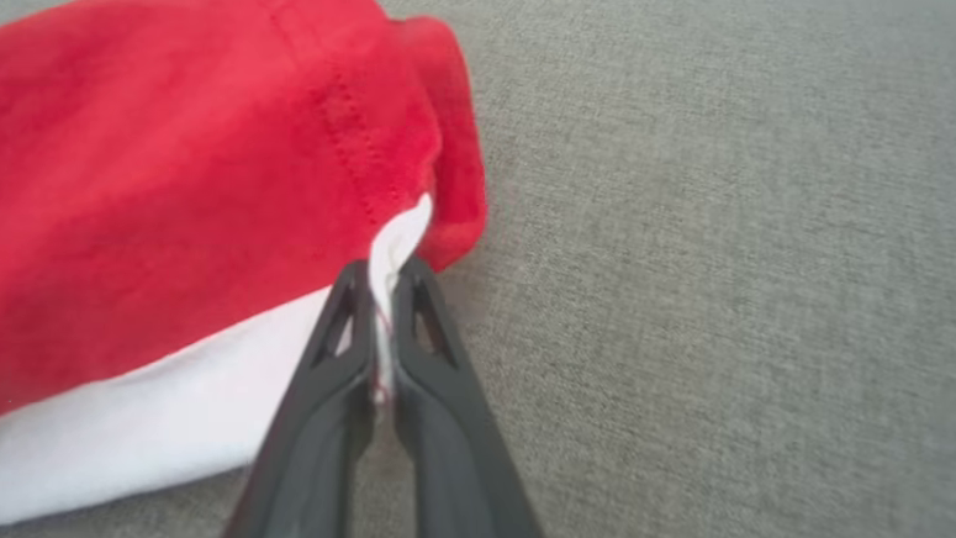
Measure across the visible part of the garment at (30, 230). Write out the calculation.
Actual size ≈ 8.7 cm
Edge pixels: (1, 27), (71, 507)
Size in pixels = √((71 − 1)² + (507 − 27)²) = 485 px
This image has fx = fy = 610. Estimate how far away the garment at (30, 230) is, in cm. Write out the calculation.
Distance from the camera = focal length × actual size / size in pixels = 610 × 8.7 / 485 = 10.9 cm
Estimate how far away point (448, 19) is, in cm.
20.4
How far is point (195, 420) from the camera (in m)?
0.108
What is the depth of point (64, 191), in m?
0.101
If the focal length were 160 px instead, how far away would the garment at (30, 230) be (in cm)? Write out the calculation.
Distance from the camera = focal length × actual size / size in pixels = 160 × 8.7 / 485 = 2.9 cm
